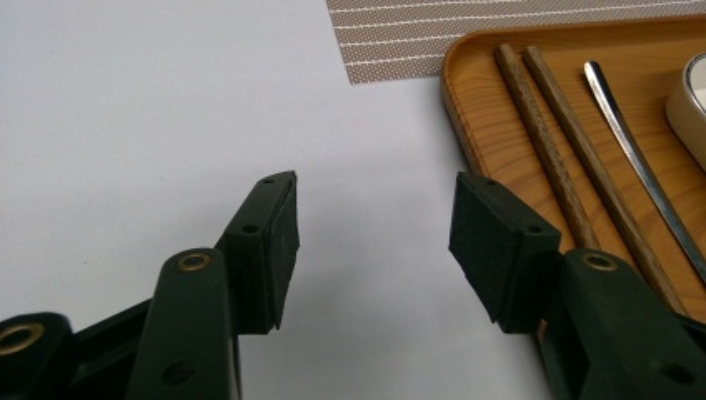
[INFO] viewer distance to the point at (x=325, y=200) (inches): 5.5
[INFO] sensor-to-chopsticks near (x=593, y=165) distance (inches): 6.1
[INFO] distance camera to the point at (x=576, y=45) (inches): 7.6
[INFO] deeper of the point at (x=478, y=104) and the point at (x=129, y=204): point at (x=478, y=104)
